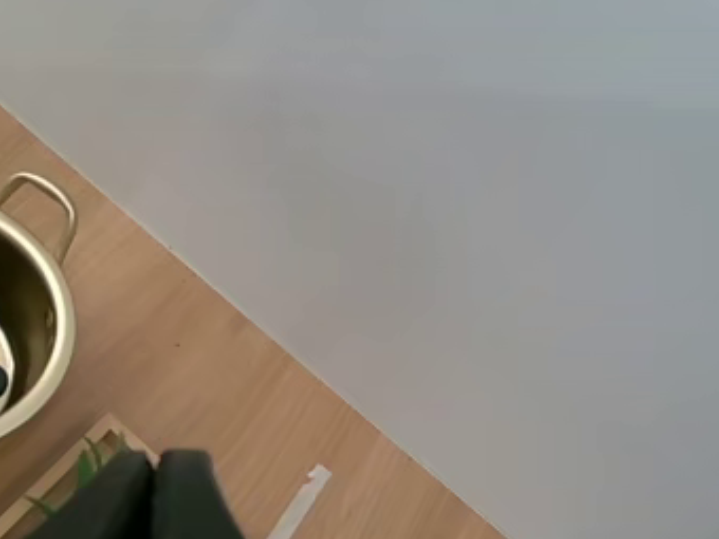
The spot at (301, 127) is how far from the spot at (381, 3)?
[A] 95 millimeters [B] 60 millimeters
[A]
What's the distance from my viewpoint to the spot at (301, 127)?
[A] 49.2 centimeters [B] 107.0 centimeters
[A]
